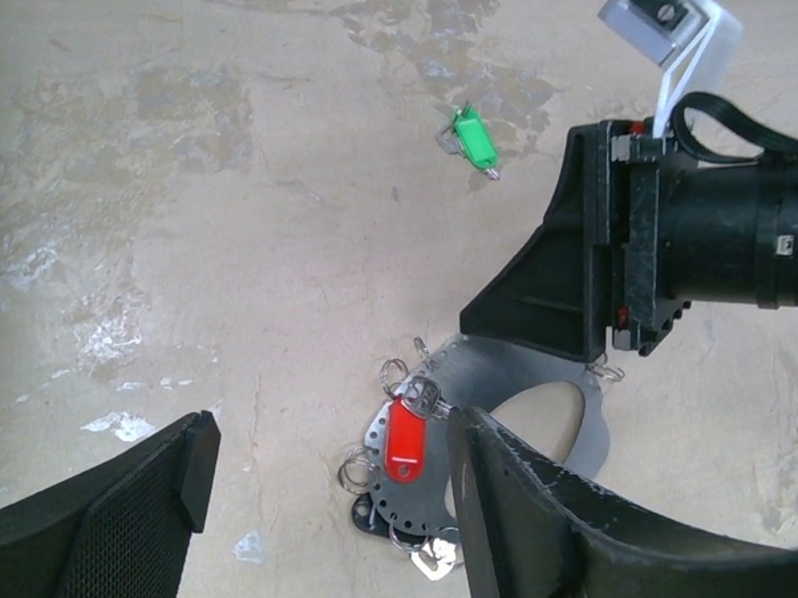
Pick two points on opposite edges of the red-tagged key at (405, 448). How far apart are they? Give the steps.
True span ~ 4.1 cm
Opposite edges: (402, 483), (409, 411)
Span in the image = sqrt((409 - 402)**2 + (483 - 411)**2) = 72 px
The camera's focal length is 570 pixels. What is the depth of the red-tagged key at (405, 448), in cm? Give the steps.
Depth = focal length * true span / span in the image = 570 * 4.1 / 72 = 32.5 cm
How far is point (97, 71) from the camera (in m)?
0.368
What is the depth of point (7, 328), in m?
0.316
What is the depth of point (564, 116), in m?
0.423
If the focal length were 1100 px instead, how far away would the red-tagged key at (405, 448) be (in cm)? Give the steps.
Depth = focal length * true span / span in the image = 1100 * 4.1 / 72 = 62.6 cm
